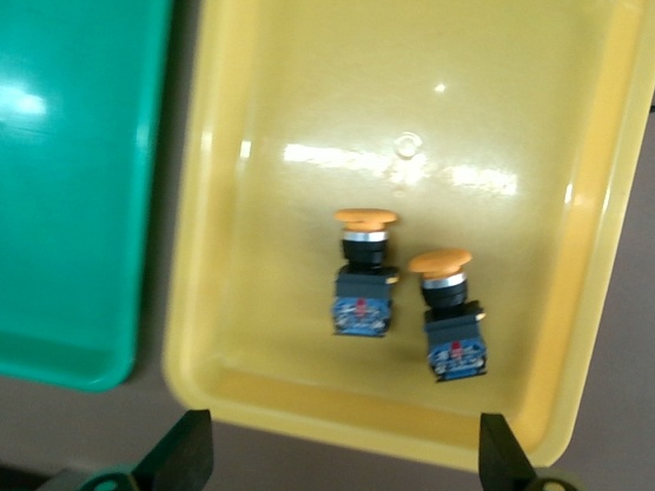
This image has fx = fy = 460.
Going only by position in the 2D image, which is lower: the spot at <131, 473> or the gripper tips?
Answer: the spot at <131, 473>
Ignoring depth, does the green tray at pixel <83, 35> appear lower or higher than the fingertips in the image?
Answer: higher
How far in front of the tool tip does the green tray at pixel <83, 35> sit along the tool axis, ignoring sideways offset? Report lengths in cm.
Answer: ~16.4 cm
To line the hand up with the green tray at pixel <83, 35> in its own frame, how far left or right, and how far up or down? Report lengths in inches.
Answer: 7.3 in to the left, 7.5 in up
